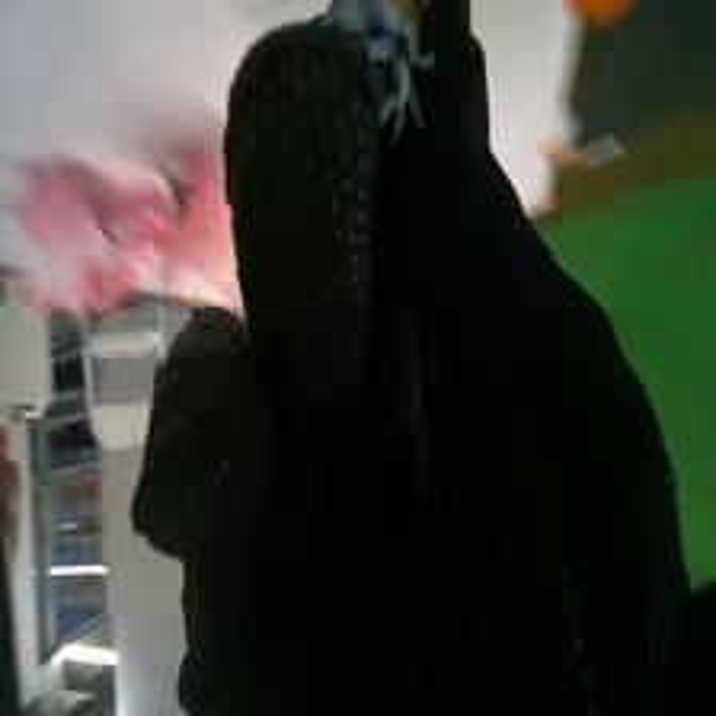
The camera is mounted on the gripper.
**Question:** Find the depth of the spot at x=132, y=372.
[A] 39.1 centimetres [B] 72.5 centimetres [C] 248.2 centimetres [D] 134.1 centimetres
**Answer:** [C] 248.2 centimetres

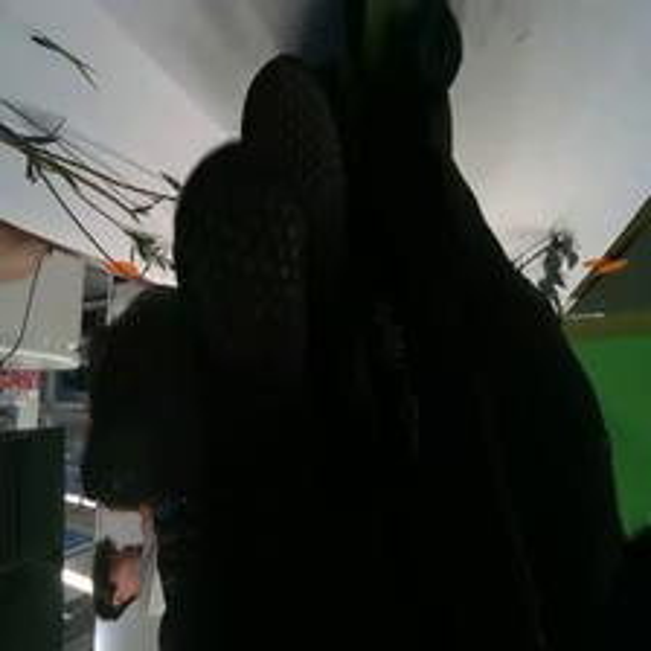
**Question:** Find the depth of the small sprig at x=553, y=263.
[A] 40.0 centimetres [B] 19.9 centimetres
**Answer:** [B] 19.9 centimetres

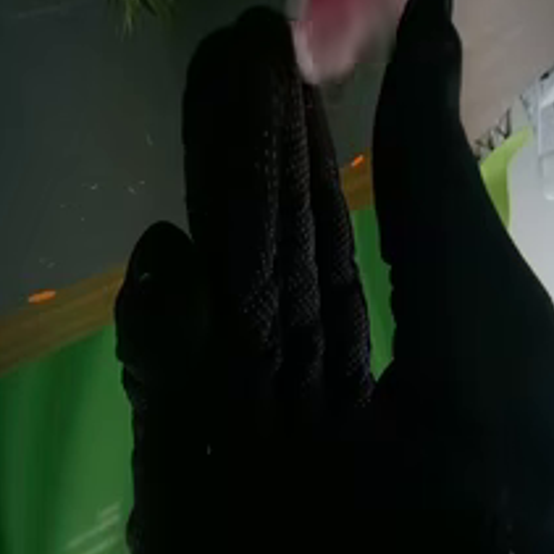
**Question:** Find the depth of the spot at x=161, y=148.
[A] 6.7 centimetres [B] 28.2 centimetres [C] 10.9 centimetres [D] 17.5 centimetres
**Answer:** [D] 17.5 centimetres

